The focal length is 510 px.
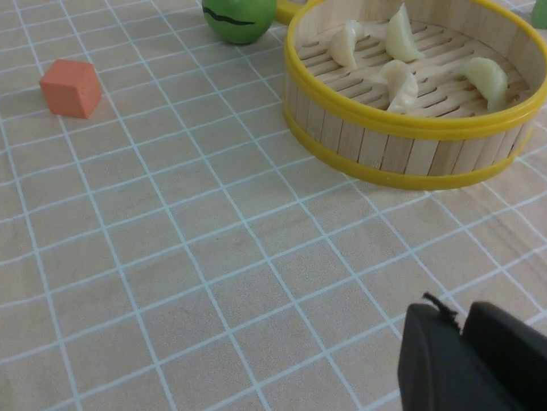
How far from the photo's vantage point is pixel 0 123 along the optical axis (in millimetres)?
449

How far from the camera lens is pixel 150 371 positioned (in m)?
0.304

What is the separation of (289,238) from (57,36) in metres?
0.358

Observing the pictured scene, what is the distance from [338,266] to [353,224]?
0.134ft

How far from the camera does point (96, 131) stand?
0.446 metres

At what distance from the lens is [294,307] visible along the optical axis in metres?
0.337

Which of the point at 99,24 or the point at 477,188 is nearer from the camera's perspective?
the point at 477,188

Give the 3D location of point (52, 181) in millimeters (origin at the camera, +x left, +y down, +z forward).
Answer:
(175, -19, 404)

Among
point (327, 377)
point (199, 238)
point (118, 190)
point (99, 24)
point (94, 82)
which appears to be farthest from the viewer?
point (99, 24)

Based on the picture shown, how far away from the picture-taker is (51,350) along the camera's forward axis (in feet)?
1.018

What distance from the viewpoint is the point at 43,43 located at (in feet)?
1.755

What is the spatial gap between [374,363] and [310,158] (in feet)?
0.597

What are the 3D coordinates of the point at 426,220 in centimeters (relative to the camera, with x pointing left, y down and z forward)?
(-11.4, 1.1, 39.1)

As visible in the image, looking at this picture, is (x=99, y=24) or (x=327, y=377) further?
(x=99, y=24)

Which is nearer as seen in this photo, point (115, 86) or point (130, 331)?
point (130, 331)

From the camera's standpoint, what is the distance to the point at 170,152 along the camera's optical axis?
16.99 inches

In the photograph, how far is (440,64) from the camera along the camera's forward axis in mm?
483

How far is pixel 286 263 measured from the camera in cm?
36.0

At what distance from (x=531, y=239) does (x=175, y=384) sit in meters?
0.271

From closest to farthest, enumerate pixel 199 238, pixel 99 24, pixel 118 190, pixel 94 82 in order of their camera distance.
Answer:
pixel 199 238, pixel 118 190, pixel 94 82, pixel 99 24

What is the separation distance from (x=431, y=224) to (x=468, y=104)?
124 millimetres

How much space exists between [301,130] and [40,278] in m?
0.233

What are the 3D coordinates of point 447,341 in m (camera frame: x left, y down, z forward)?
(-0.033, 0.026, 0.099)
